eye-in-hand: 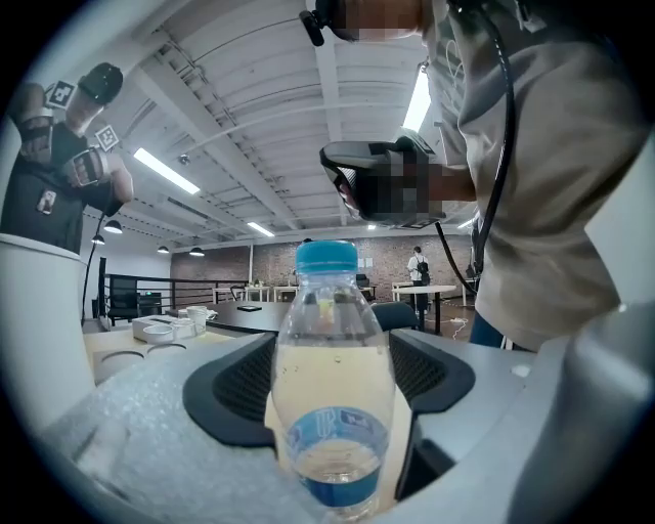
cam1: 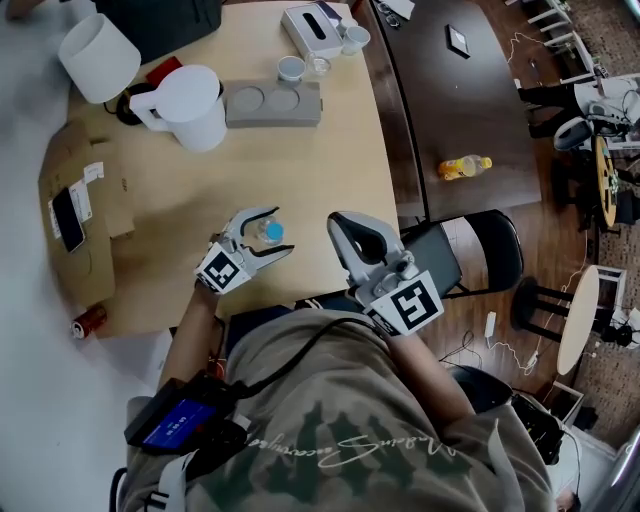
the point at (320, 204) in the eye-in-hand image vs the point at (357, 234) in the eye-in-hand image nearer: The point at (320, 204) in the eye-in-hand image
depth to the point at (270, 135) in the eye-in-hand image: 1.9 meters
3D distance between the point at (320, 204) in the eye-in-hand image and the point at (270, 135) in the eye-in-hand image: 2.5 meters
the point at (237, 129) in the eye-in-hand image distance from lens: 1.6 meters
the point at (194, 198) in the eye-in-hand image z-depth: 3.0 meters
